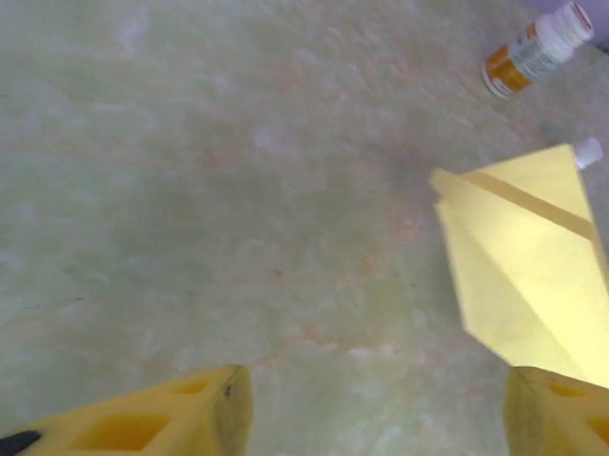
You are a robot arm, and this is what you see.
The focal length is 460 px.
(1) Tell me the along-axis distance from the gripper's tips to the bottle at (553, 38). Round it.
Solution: roughly 16 in
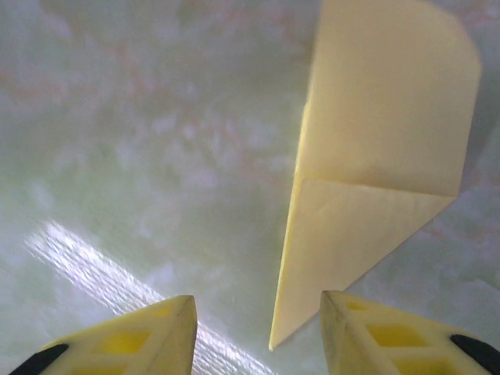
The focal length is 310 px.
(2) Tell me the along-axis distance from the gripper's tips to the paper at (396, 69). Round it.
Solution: roughly 5 in
